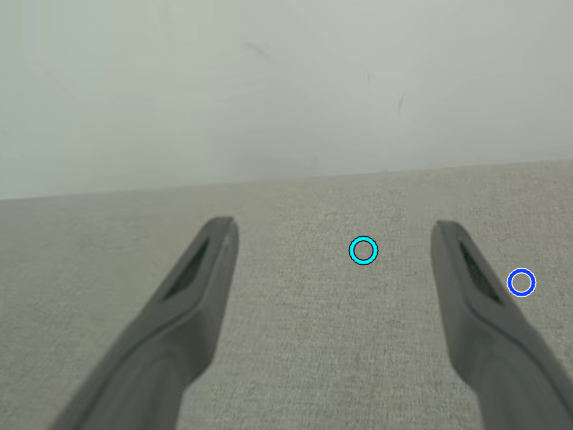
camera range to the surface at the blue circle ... 9.4 inches
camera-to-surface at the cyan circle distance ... 11.5 inches
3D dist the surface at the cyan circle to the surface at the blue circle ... 3.5 inches
